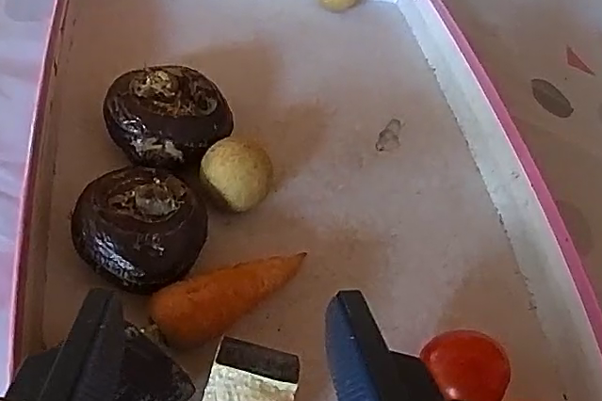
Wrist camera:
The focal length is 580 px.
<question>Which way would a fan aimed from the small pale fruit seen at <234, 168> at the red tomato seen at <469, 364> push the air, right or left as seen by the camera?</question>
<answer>Right.</answer>
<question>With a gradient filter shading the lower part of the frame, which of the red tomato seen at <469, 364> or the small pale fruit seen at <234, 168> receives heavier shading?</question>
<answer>The red tomato.</answer>
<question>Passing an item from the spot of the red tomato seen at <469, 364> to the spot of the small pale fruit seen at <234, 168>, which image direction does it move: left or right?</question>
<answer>Left.</answer>
